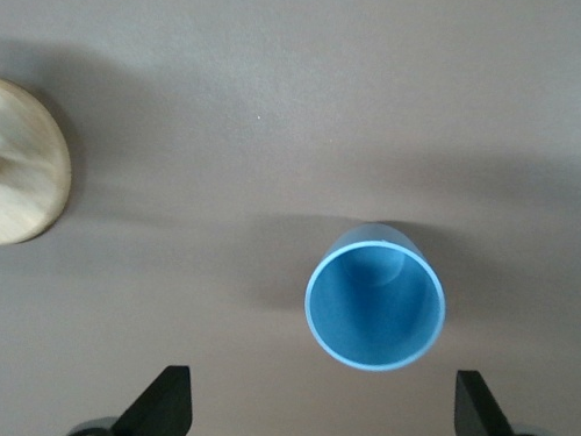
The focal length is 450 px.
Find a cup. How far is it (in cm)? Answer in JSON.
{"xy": [375, 294], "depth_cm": 35.7}
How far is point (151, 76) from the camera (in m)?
0.335
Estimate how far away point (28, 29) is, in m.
0.331
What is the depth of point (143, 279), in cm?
37.0
